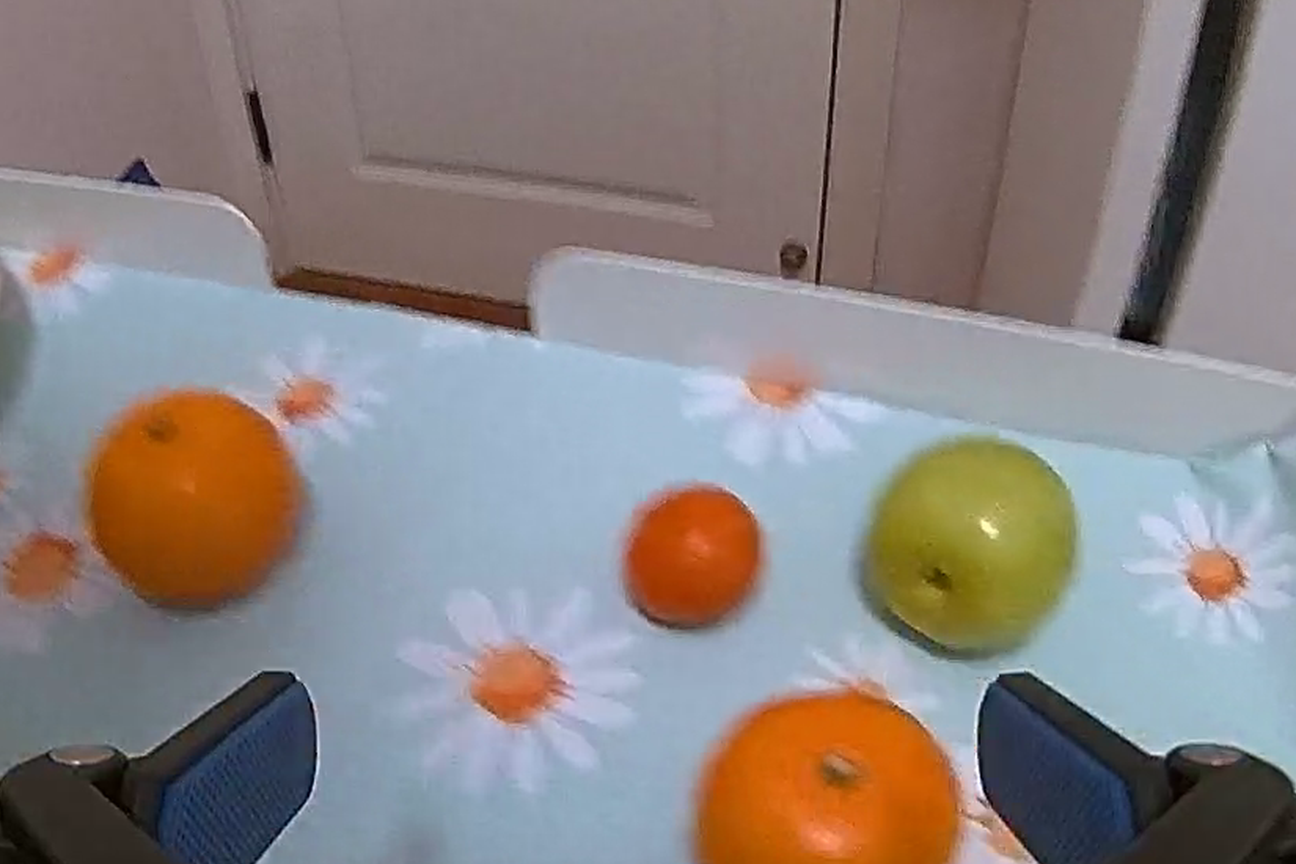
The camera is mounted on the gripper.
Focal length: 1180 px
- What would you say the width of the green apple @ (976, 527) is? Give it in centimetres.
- About 5.2 centimetres, judging by the image.
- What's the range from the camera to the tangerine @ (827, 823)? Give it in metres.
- Depth: 0.223 metres.
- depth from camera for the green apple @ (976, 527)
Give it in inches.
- 10.8 inches or so.
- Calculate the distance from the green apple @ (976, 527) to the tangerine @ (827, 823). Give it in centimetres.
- Straight line: 8.7 centimetres.
